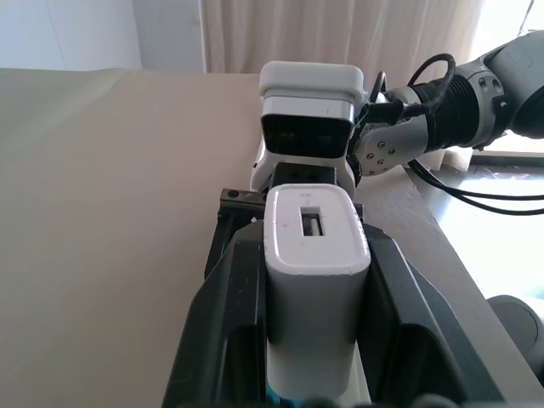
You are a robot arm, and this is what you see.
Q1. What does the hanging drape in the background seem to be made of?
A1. It seems to be made of fabric.

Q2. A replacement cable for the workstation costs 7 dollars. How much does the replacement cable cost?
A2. The replacement cable costs 7 dollars.

Q3. Of the two, point (399, 219) and the white charger at (316, 281), which one is farther back? Answer in a sentence.
A3. The farther one is point (399, 219).

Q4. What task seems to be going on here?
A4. A gripper seems to be holding a small white USB charger above a table.

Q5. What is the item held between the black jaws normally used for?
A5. It is normally used to charge devices such as phones through a USB cable.

